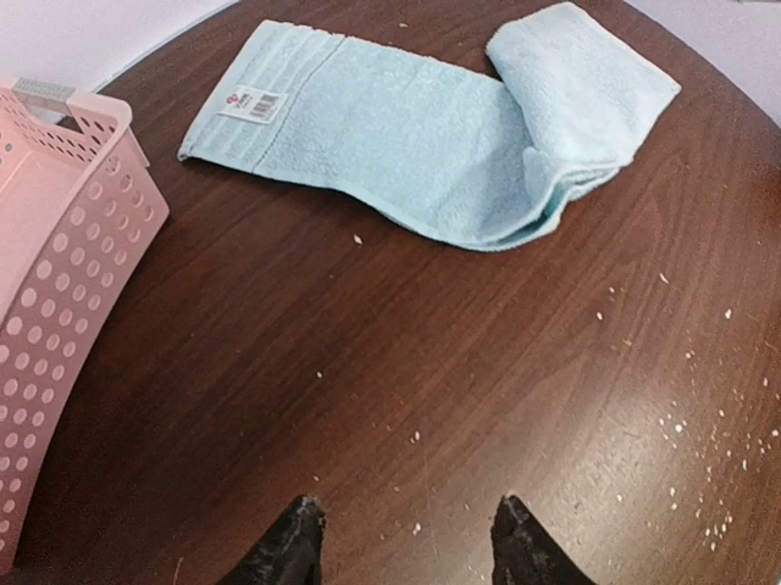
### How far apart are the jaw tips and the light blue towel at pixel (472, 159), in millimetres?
225 millimetres

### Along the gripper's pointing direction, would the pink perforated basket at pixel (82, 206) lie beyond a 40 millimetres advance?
yes

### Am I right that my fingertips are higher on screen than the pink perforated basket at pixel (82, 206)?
no

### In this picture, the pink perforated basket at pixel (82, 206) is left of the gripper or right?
left

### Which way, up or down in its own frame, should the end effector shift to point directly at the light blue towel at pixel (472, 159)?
up

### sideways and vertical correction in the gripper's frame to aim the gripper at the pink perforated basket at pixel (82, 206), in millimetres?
left by 150 millimetres, up by 68 millimetres

